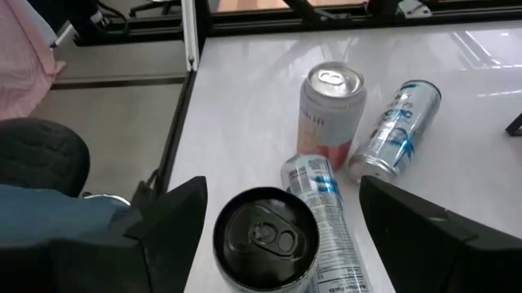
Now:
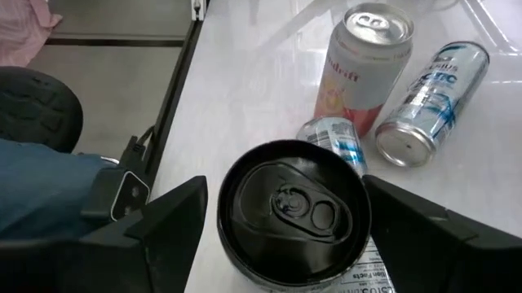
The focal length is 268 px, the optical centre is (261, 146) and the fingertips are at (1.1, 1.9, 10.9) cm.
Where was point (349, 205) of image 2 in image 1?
[305, 233]
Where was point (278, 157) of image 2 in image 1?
[256, 199]
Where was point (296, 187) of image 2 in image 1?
[267, 222]
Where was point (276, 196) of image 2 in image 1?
[253, 229]
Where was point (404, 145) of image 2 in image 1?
[373, 173]
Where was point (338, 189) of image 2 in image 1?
[299, 222]
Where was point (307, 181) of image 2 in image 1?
[275, 217]
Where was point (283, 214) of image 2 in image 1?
[258, 241]
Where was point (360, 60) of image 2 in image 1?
[323, 109]
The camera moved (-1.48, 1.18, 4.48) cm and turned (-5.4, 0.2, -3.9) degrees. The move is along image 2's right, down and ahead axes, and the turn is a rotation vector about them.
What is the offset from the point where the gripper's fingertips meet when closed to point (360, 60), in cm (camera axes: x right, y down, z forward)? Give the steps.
In image 1: (323, 109)
Lens distortion: small
Corrected for the turn = (323, 109) rotated by (5.4, -0.2, 3.9) degrees = (326, 87)
Parallax in x = 326 - 360 = -34 px
Pixels from centre = 326 - 261 = 65 px
Depth = (focal length · move right - pixels from centre · move ahead) / parallax = (268 · (-1.48) - 65 · 4.48) / (-34) = (-396.64 - 291.2) / (-34) = -687.84 / (-34) = 20.2 cm
Right of the camera = (x - centre x) · depth / focal length = (360 - 261) · 20.2 / 268 = 7.5 cm
Down from the camera = (y - centre y) · depth / focal length = (60 - 146) · 20.2 / 268 = -6.5 cm
From the fingertips = (right, down, depth) - fingertips = (7.5, -6.5, 20.2) - (1.1, 1.9, 10.9) = (6.4, -8.4, 9.3) cm
Between the fingers? no
